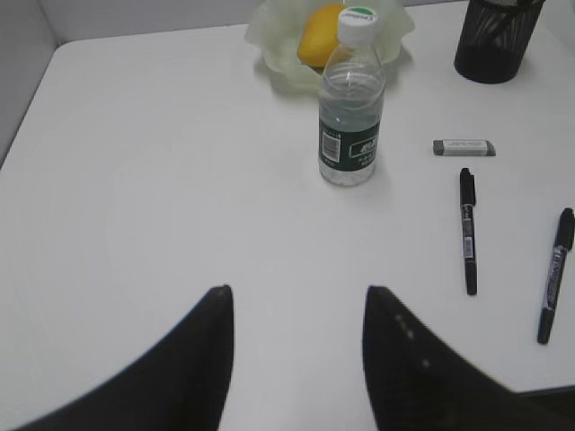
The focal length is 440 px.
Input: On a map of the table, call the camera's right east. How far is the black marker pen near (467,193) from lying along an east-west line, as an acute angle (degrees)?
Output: About 77°
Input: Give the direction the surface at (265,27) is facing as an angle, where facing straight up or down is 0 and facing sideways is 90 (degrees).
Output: About 52°
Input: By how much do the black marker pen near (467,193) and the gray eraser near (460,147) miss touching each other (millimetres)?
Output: About 29 millimetres
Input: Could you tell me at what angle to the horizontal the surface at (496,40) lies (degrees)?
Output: About 88°
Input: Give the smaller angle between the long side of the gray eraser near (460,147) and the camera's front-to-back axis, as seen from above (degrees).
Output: About 80°
